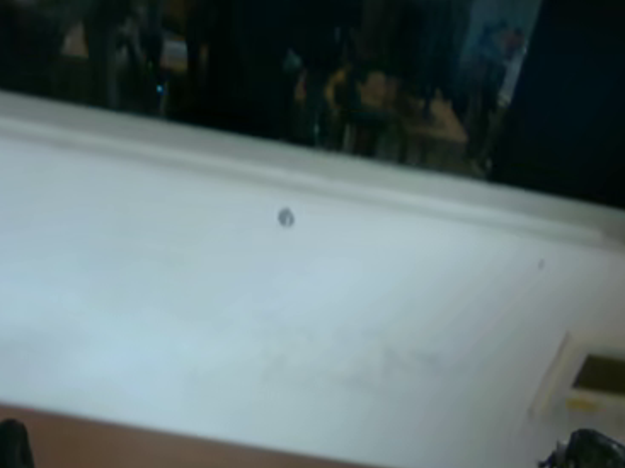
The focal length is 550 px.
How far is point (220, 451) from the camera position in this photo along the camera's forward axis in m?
0.70

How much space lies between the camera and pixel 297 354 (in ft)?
2.16

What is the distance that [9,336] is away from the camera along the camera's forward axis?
65.5 centimetres

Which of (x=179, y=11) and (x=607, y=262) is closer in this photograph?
(x=179, y=11)

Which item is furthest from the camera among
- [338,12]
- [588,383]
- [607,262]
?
[588,383]

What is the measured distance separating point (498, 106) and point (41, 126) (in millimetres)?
466

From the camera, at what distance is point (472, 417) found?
69.1 cm

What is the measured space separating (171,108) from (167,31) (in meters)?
0.08

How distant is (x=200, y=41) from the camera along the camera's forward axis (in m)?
0.56

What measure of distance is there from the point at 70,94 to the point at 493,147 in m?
0.46

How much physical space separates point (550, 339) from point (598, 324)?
5.4cm

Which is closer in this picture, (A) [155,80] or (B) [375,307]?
(A) [155,80]

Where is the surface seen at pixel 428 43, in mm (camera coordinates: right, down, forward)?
(115, -189, 556)

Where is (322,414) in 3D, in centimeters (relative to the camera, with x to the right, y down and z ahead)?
(1.3, 22.9, 69.6)

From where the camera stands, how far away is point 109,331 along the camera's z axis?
2.127 feet

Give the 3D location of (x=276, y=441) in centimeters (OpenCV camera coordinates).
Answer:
(-4.7, 27.4, 71.8)

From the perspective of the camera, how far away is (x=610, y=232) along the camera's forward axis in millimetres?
591

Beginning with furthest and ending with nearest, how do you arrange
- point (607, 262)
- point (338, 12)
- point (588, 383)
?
point (588, 383)
point (607, 262)
point (338, 12)

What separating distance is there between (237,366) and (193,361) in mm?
54

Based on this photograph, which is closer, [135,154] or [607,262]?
[135,154]

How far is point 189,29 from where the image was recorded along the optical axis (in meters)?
0.56

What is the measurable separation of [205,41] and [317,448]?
0.52m

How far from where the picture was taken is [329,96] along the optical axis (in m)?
0.58
